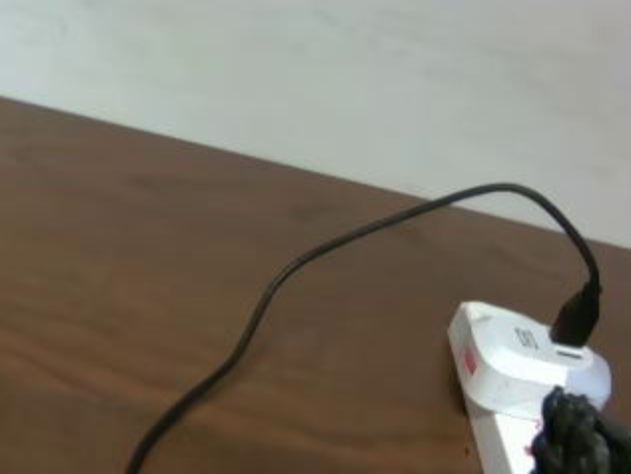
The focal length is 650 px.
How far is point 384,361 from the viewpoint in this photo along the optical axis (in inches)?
15.70

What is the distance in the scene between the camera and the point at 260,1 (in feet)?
1.832

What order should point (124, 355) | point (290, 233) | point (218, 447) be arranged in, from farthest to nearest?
point (290, 233) > point (124, 355) > point (218, 447)

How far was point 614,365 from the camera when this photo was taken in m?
0.457

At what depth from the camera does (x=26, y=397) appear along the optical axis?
0.983 ft

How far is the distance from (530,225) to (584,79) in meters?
0.132

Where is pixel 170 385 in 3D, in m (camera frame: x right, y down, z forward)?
(-0.077, 0.078, 0.335)

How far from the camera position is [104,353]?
0.342 meters

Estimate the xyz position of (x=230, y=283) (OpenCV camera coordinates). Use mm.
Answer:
(-57, 31, 429)

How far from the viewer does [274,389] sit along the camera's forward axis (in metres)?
0.353

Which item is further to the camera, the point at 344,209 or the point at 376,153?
the point at 376,153

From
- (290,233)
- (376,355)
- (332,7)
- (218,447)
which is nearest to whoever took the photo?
(218,447)

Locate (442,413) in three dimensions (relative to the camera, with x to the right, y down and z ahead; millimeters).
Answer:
(67, 96, 372)

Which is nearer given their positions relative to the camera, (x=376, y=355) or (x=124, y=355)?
(x=124, y=355)

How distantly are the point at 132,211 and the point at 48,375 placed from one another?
0.613 feet

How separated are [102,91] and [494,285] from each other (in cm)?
38.4

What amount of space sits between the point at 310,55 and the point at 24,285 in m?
0.330

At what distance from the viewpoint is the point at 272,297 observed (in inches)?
16.85

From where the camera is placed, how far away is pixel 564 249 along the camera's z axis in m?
0.595

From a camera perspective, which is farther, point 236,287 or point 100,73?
point 100,73

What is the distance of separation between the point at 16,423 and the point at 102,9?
15.86 inches

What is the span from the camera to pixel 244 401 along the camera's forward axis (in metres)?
0.339

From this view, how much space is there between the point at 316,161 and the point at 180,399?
13.60 inches
